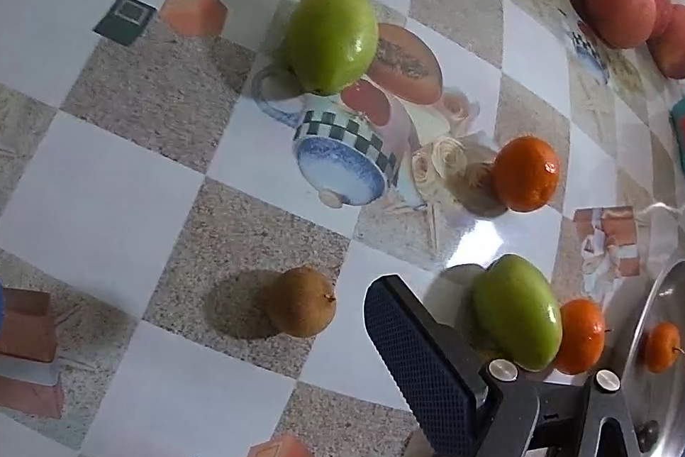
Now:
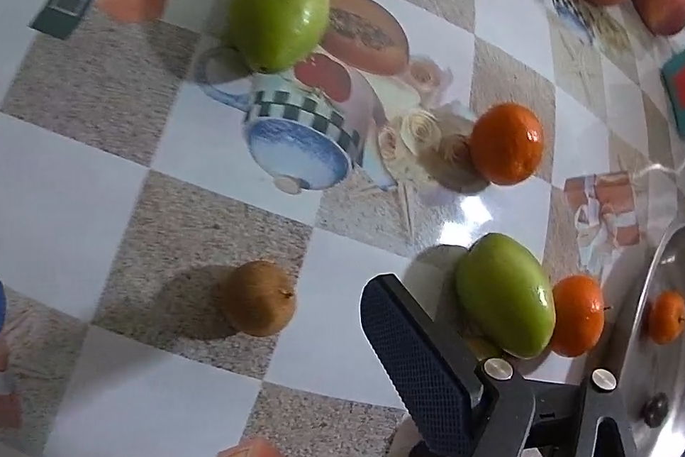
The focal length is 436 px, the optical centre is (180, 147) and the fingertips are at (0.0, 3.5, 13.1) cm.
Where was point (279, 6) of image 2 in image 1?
[336, 34]
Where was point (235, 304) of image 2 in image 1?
[280, 306]
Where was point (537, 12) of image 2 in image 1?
[559, 51]
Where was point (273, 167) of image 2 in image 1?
[318, 182]
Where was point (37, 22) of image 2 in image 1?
[100, 27]
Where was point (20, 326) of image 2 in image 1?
[70, 318]
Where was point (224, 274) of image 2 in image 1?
[269, 278]
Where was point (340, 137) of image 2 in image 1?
[379, 158]
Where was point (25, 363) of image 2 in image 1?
[72, 355]
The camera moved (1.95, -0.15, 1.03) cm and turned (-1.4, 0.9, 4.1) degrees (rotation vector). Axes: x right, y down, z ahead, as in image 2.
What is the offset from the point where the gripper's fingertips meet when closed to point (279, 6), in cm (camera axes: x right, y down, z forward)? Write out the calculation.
Match in image 1: (336, 34)
Lens distortion: too large to triangulate
Depth by eye ~ 14.9 cm
Right of the camera ~ 3.6 cm
Down from the camera ~ -5.1 cm
From the fingertips = (right, down, depth) - fingertips = (3.6, -5.1, 14.9) - (0.0, 3.5, 13.1) = (3.6, -8.6, 1.8) cm
Between the fingers? no
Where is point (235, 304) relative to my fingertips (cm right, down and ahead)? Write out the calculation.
Match in image 1: (280, 306)
Lens distortion: too large to triangulate
Depth by eye ~ 13.3 cm
Right of the camera ~ 1.8 cm
Down from the camera ~ 5.0 cm
From the fingertips = (right, down, depth) - fingertips = (1.8, 5.0, 13.3) - (0.0, 3.5, 13.1) = (1.8, 1.5, 0.2) cm
Between the fingers? maybe
